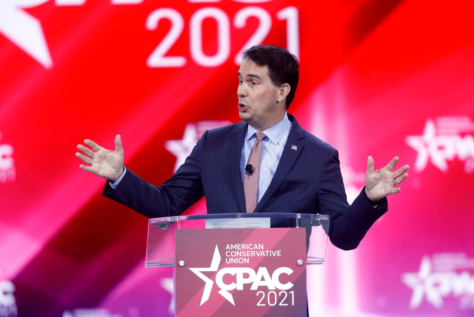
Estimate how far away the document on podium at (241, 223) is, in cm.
1666.9
